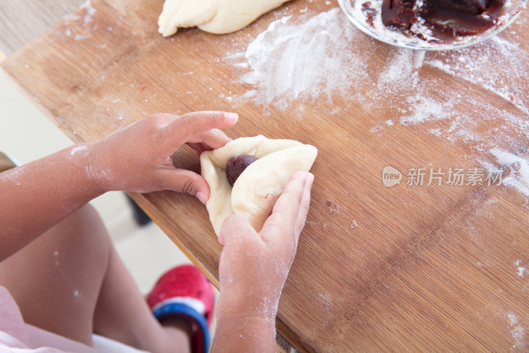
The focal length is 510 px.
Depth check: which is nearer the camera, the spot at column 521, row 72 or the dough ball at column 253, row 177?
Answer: the dough ball at column 253, row 177
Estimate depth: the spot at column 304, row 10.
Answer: about 0.517 m
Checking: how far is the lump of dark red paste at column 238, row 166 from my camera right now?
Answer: about 0.411 m
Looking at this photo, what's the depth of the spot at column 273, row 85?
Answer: about 0.477 m
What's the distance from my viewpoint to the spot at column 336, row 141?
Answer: about 0.447 m
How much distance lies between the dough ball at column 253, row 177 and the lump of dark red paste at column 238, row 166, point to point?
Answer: about 0.021 m
